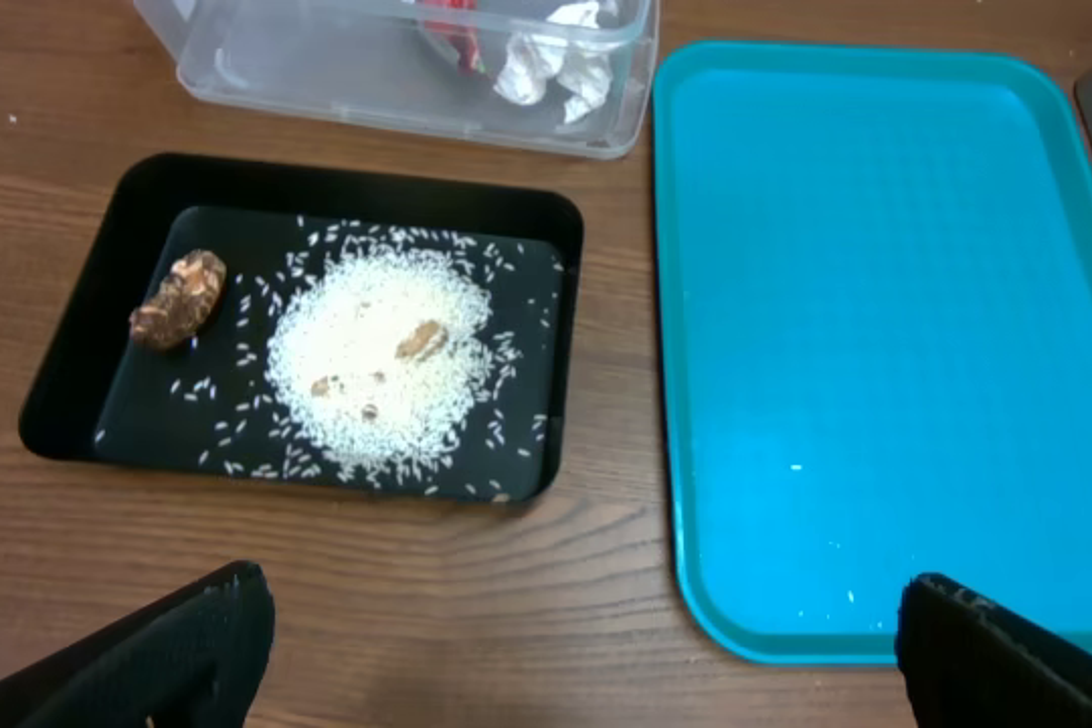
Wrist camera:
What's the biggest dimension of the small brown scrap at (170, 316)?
It comes to about 6.2 centimetres.
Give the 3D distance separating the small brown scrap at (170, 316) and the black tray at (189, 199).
Roughly 9.2 centimetres.
